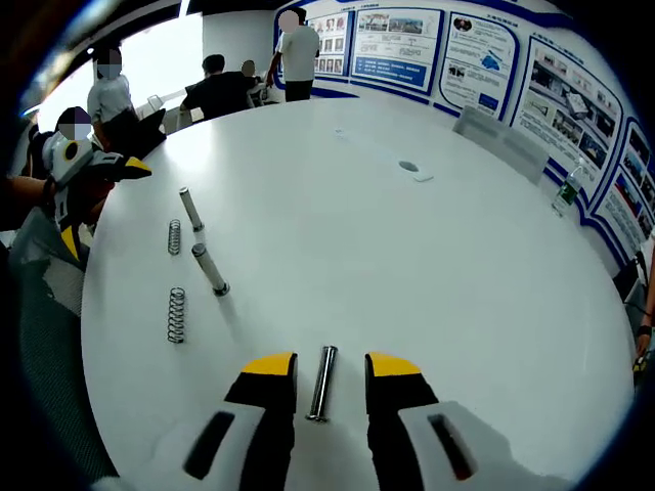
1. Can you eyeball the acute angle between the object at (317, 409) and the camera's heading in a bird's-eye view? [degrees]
6
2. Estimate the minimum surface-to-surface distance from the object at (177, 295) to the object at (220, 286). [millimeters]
34
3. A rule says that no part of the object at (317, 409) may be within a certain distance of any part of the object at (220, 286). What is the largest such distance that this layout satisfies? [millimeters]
99
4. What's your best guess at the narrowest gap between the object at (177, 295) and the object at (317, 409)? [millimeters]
117
